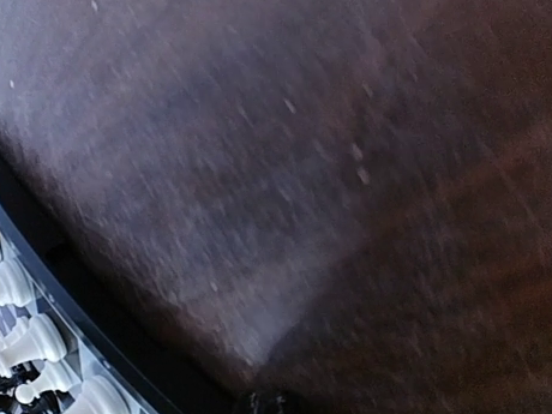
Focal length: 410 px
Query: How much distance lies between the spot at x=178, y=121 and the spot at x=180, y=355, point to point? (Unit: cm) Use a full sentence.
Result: The direct distance between the spot at x=178, y=121 and the spot at x=180, y=355 works out to 7.1 cm.
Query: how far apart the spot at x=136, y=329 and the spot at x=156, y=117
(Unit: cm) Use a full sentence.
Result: The direct distance between the spot at x=136, y=329 and the spot at x=156, y=117 works out to 7.0 cm.
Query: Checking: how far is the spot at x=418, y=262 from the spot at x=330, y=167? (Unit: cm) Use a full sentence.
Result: Measured point to point, the spot at x=418, y=262 and the spot at x=330, y=167 are 2.1 cm apart.
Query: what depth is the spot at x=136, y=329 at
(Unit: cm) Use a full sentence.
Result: The distance from the camera to the spot at x=136, y=329 is 12.0 cm.
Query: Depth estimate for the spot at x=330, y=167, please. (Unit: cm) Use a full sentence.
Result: The estimated depth of the spot at x=330, y=167 from the camera is 6.6 cm.
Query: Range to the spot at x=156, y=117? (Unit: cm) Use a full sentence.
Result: The photo places the spot at x=156, y=117 at a depth of 8.7 cm.
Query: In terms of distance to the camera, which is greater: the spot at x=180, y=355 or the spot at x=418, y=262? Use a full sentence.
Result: Of the two, the spot at x=180, y=355 and the spot at x=418, y=262, the farther is the spot at x=180, y=355.
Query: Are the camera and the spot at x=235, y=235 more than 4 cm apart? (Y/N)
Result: Y
